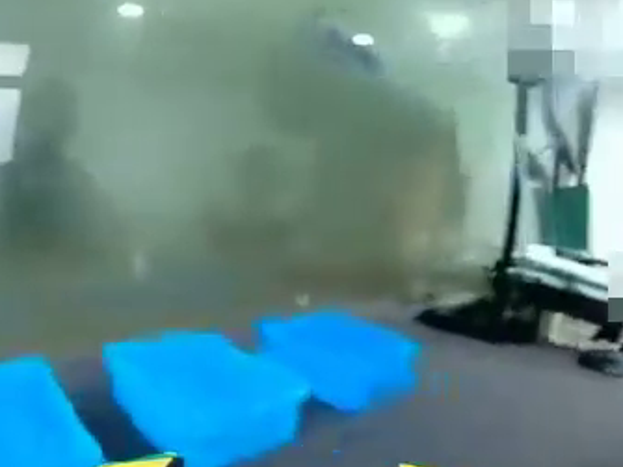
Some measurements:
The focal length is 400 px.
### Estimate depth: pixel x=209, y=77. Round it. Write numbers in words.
Fifty-three centimetres

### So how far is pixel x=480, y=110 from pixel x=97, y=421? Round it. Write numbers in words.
One hundred twenty-eight centimetres

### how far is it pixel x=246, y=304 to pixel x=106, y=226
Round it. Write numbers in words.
Twenty-seven centimetres

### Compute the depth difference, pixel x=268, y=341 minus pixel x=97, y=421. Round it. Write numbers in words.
Sixteen centimetres

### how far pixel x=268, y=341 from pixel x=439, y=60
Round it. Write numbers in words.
Eighty-eight centimetres

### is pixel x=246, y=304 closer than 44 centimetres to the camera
No

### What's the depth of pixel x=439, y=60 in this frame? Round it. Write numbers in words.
Ninety-five centimetres

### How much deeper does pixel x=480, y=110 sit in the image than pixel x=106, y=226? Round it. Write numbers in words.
Seventy centimetres

